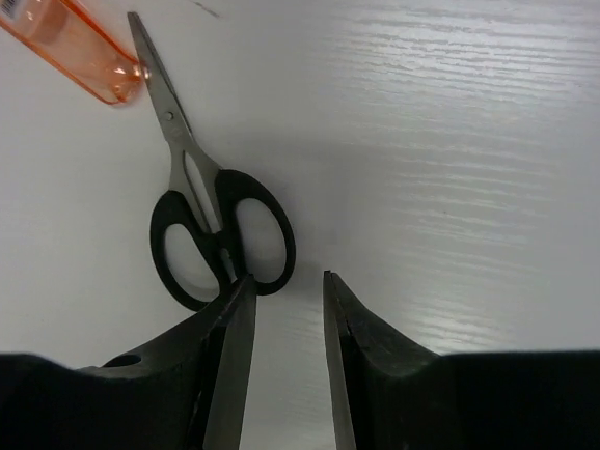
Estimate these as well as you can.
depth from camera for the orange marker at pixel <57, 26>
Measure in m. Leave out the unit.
0.148
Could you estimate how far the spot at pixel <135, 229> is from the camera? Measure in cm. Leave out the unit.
17.3
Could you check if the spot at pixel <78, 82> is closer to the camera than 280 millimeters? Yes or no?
yes
